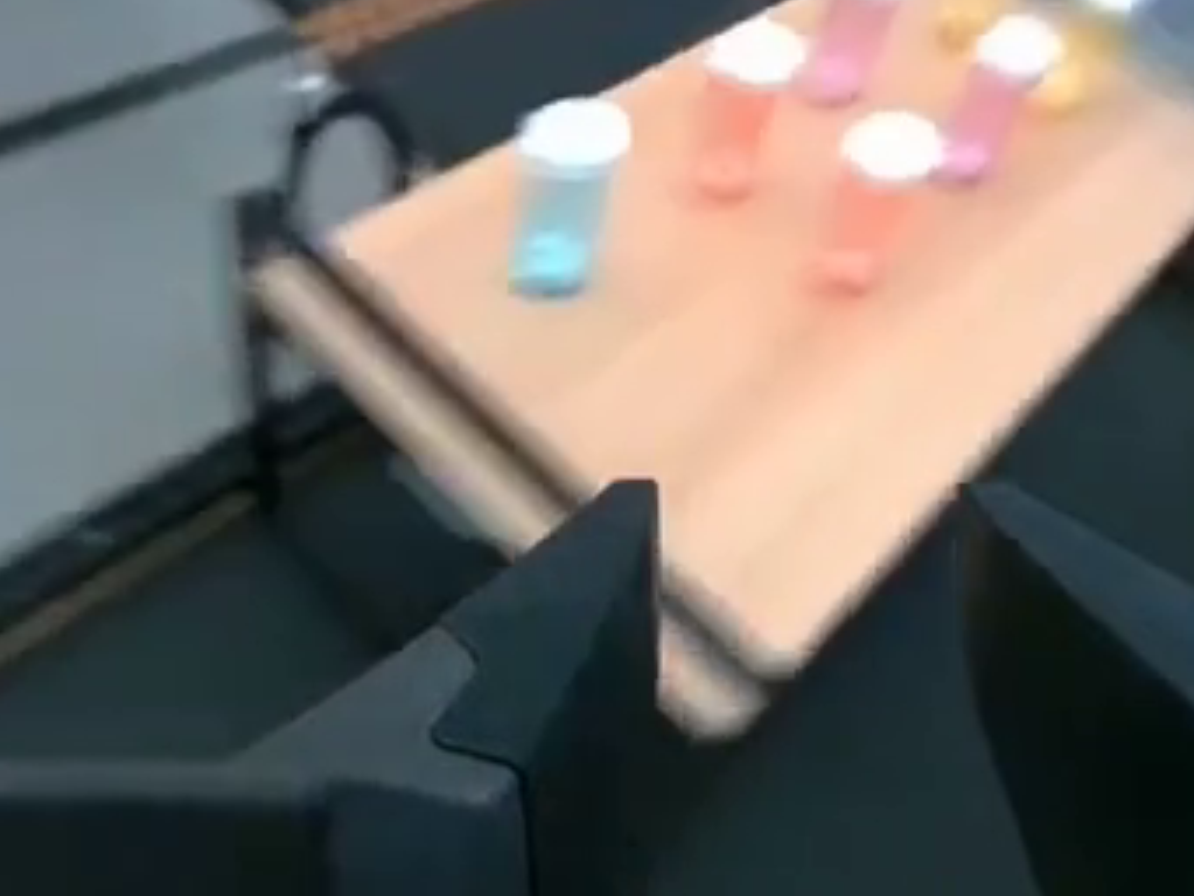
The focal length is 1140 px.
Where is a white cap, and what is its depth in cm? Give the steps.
Pixel: (887, 148)
Edges: (842, 148), (943, 148)
Apparent size = 943 − 842 = 101 px
Real size ≈ 3.2 cm
Distance from the camera = focal length × real size ÷ apparent size = 1140 × 3.2 ÷ 101 = 36.1 cm
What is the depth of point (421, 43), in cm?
193.2
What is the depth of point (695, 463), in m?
0.335
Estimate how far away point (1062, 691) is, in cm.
8.0
